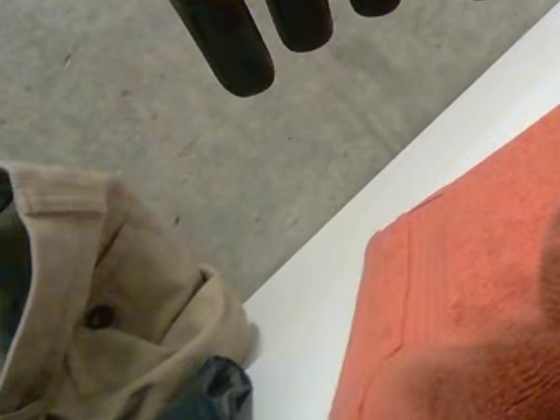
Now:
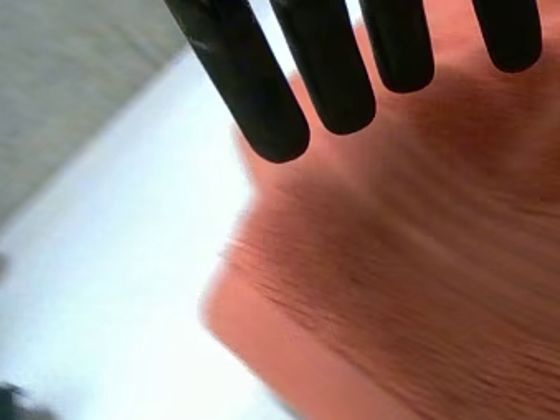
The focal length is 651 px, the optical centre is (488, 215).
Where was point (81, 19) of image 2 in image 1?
[333, 107]
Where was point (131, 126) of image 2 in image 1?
[373, 209]
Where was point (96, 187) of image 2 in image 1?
[348, 270]
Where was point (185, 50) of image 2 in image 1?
[417, 136]
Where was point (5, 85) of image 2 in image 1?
[266, 166]
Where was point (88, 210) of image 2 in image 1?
[345, 294]
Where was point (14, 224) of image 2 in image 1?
[260, 294]
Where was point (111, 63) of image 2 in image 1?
[353, 147]
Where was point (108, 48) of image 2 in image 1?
[351, 134]
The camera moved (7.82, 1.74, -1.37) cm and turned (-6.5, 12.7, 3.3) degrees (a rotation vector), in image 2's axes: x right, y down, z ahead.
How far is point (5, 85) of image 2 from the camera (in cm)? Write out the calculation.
Same point in image 1: (266, 166)
Lens distortion: too large to triangulate
Depth ≈ 58.0 cm
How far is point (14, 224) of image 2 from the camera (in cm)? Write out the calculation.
Same point in image 1: (260, 294)
Lens distortion: too large to triangulate
Depth ≈ 57.5 cm
